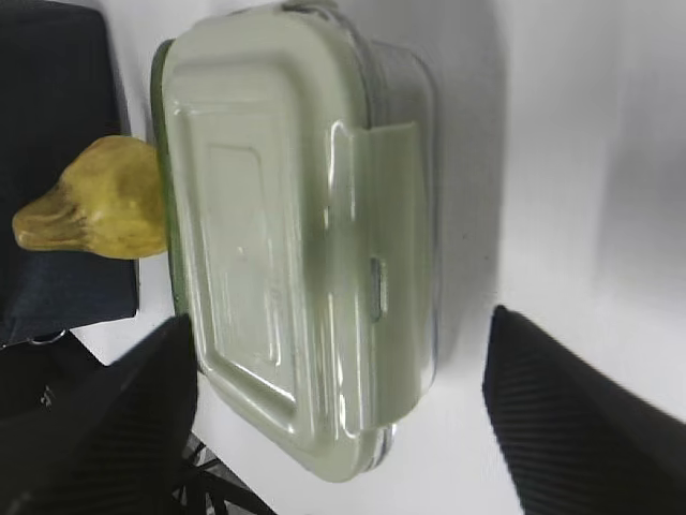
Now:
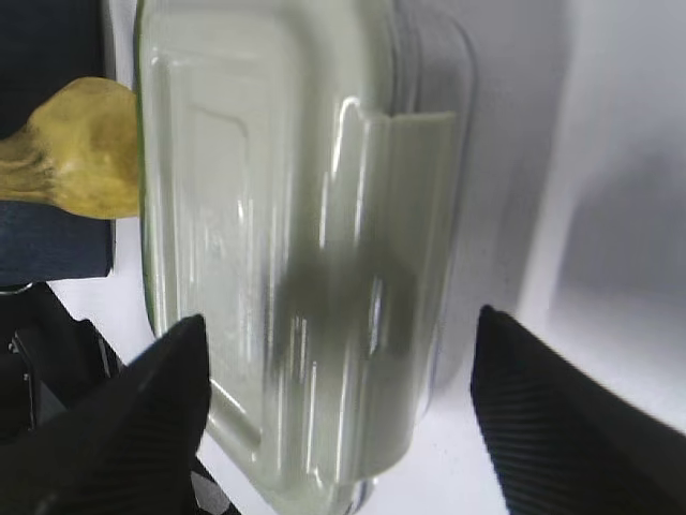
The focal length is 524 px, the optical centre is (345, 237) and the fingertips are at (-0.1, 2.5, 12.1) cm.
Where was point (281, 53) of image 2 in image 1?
[279, 92]
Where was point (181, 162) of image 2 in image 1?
[206, 189]
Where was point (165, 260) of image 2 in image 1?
[198, 276]
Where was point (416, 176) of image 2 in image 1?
[394, 175]
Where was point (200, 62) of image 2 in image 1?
[214, 108]
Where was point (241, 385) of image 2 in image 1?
[273, 368]
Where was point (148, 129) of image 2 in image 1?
[175, 167]
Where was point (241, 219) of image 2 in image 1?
[261, 227]
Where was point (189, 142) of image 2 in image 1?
[211, 172]
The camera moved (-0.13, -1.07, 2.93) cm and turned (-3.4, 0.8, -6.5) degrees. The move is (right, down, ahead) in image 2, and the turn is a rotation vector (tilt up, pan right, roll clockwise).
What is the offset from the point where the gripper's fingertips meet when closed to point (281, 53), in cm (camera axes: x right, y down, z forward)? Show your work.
Match in image 1: (279, 92)
Lens distortion: small
Corrected for the turn = (279, 92) rotated by (3.4, -0.8, 6.5) degrees = (289, 51)
Shift in x = 289 − 281 = 8 px, too small to triangulate
Depth by eye ≈ 10.2 cm
Right of the camera = (x − centre x) × depth ÷ focal length = (281 − 345) × 10.2 ÷ 524 = -1.2 cm
Down from the camera = (y − centre y) × depth ÷ focal length = (53 − 237) × 10.2 ÷ 524 = -3.6 cm
From the fingertips = (right, down, depth) − fingertips = (-1.2, -3.6, 10.2) − (-0.1, 2.5, 12.1) = (-1.1, -6.1, -1.9) cm
Would closing now pinch that exact spot? no
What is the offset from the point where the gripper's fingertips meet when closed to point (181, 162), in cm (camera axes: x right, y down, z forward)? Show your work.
Match in image 1: (206, 189)
Lens distortion: small
Corrected for the turn = (206, 189) rotated by (3.4, -0.8, 6.5) degrees = (205, 141)
Shift in x = 205 − 181 = 24 px
Pixels from centre = 205 − 345 = -140 px
Depth = (focal length × move right − pixels from centre × move ahead) ÷ shift = (524 × (-0.13) − (-140) × 2.93) ÷ 24 = (-68.12 − (-410.2)) ÷ 24 = 342.08 ÷ 24 = 14.3 cm
Right of the camera = (x − centre x) × depth ÷ focal length = (181 − 345) × 14.3 ÷ 524 = -4.5 cm
Down from the camera = (y − centre y) × depth ÷ focal length = (162 − 237) × 14.3 ÷ 524 = -2.0 cm
From the fingertips = (right, down, depth) − fingertips = (-4.5, -2.0, 14.3) − (-0.1, 2.5, 12.1) = (-4.4, -4.5, 2.2) cm
Would closing now pinch that exact spot? no
